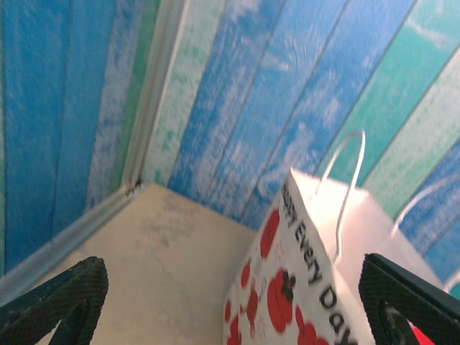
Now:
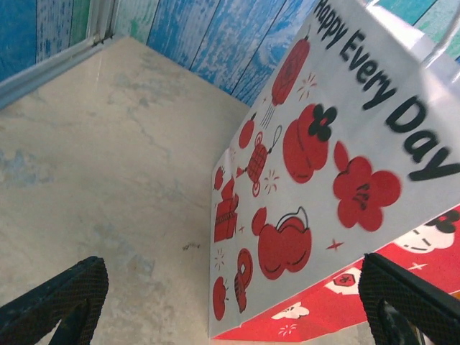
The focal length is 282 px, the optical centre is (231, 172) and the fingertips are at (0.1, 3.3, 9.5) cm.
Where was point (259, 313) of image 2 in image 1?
out of view
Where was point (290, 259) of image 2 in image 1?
out of view
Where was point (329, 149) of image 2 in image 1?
[293, 310]
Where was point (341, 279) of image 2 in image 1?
out of view
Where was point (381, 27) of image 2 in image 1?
[312, 225]
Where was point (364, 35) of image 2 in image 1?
[305, 226]
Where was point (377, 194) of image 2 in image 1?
out of view
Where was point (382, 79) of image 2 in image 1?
[315, 264]
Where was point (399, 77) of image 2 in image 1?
[323, 266]
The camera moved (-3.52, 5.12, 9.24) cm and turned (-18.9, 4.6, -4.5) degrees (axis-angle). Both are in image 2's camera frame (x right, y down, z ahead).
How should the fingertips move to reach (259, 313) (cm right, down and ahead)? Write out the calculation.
Match in image 1: out of view, so can't triangulate
Depth ≈ 20.9 cm
Right of the camera = (x − centre x) × depth ÷ focal length = (259 − 231) × 20.9 ÷ 282 = 2.1 cm
Down from the camera = (y − centre y) × depth ÷ focal length = (313 − 172) × 20.9 ÷ 282 = 10.4 cm
Offset = (right, down, depth) − fingertips = (2.1, 10.4, 20.9) − (0.1, 3.3, 9.5) = (2.0, 7.1, 11.4) cm
If I closed now, would that point be between the fingertips? no
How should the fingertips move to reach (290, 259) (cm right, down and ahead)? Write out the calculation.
Match in image 1: out of view, so can't triangulate
Depth ≈ 19.0 cm
Right of the camera = (x − centre x) × depth ÷ focal length = (290 − 231) × 19.0 ÷ 282 = 4.0 cm
Down from the camera = (y − centre y) × depth ÷ focal length = (259 − 172) × 19.0 ÷ 282 = 5.9 cm
Offset = (right, down, depth) − fingertips = (4.0, 5.9, 19.0) − (0.1, 3.3, 9.5) = (3.9, 2.6, 9.5) cm
If I closed now, would that point be between the fingertips? no
